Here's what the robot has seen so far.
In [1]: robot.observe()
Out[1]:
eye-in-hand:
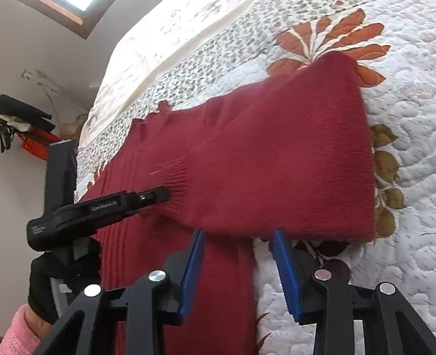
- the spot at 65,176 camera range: 0.193 m
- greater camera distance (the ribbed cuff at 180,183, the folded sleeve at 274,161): the ribbed cuff
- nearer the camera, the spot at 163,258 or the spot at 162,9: the spot at 163,258
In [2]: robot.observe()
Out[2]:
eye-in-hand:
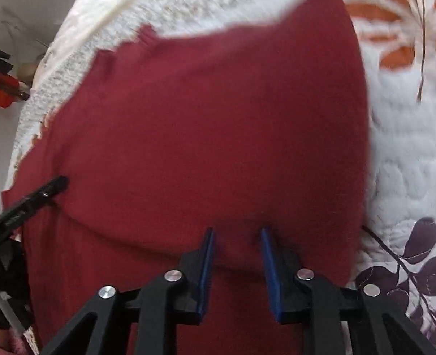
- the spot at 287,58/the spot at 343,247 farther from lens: the spot at 287,58
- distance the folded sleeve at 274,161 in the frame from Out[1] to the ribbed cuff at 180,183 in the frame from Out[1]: 0.134 m
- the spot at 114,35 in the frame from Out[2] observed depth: 0.295 m
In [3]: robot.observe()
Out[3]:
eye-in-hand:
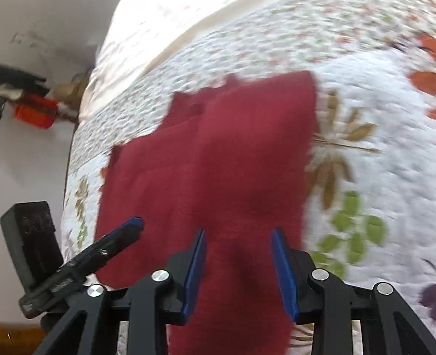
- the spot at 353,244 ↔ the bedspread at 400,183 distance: 0.070 m
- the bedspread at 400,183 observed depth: 0.145 m
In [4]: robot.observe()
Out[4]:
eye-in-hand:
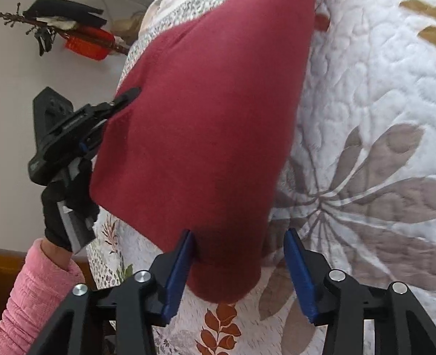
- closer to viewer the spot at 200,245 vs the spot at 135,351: the spot at 135,351
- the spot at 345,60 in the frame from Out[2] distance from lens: 0.090 m
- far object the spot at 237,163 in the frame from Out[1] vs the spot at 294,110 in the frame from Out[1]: the spot at 237,163 in the frame from Out[1]
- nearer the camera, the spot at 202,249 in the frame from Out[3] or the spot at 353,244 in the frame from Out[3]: the spot at 202,249 in the frame from Out[3]
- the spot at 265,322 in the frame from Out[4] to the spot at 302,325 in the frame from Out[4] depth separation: 0.023 m
